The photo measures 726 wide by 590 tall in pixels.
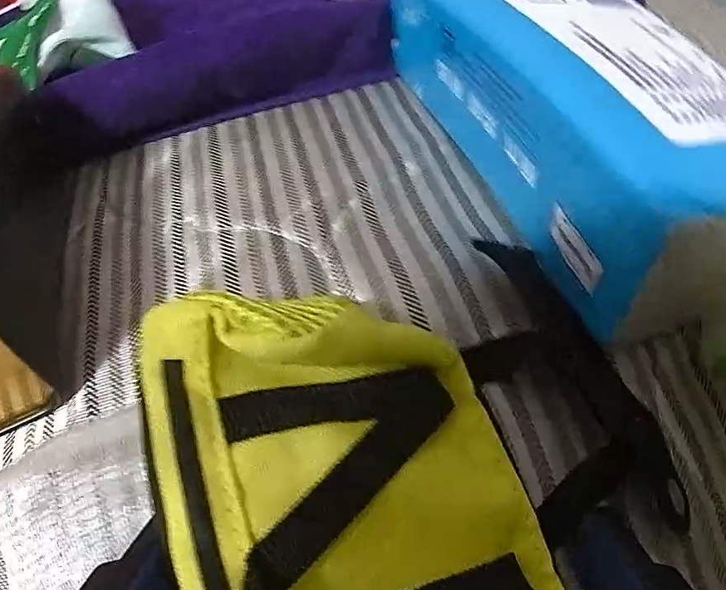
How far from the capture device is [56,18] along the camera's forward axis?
21.6 cm

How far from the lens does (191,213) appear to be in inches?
6.77

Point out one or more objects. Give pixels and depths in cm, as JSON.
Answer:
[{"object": "yellow pouch", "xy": [351, 535], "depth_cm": 8.8}]

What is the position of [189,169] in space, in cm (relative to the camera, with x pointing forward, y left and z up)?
(18.7, 6.7, 5.0)

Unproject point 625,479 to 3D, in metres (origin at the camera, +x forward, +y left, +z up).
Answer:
(0.112, -0.067, -0.046)

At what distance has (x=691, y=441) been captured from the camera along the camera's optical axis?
11.8 centimetres

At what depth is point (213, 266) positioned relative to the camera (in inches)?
6.17

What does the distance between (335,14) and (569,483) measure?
0.613 ft

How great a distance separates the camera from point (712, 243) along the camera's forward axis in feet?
0.314

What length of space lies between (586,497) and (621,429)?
0.076 feet

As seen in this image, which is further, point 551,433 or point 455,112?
point 455,112

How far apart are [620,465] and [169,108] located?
0.666ft

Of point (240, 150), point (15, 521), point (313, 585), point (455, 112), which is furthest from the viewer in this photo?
point (240, 150)

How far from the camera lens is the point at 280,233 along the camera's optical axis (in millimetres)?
165

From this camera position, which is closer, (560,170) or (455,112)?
(560,170)

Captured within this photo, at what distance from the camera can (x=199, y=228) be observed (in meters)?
0.168

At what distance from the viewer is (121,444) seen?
123mm

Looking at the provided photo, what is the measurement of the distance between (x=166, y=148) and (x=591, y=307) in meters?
0.171
